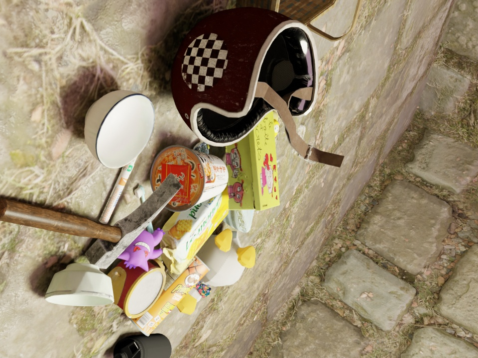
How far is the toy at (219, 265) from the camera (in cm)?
124.1
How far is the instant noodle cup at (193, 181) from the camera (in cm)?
88.9
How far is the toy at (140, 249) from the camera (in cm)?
91.0
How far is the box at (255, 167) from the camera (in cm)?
101.5
